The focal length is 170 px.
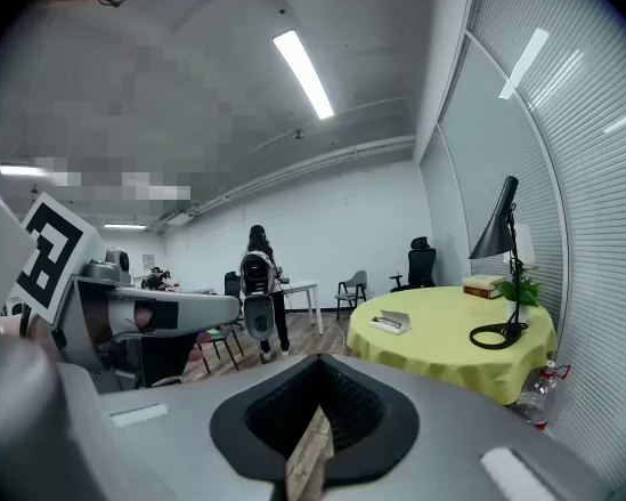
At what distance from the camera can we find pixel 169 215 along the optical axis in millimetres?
4030

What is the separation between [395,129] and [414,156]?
62.5 centimetres

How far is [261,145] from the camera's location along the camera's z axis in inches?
102.29

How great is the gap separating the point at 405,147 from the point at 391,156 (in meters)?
0.41

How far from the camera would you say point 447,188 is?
5.398ft

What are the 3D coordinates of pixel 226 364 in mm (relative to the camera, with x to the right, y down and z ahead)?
(-1092, 1389, 1747)

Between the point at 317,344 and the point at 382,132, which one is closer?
the point at 317,344

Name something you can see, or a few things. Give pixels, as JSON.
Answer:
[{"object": "glasses case", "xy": [389, 323]}]

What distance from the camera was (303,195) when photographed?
3517 millimetres

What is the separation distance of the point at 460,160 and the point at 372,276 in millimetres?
2178

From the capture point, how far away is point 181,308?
109 mm

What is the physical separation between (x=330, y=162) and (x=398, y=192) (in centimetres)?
130.7

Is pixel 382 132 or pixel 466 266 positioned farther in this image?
pixel 382 132

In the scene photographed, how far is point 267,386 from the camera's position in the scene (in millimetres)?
64

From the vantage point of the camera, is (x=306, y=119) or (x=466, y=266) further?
(x=306, y=119)

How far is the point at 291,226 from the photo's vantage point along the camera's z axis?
359.9 cm

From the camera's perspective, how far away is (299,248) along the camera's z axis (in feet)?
11.47

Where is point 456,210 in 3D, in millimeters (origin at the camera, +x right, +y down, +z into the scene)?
(1540, -462, 1513)
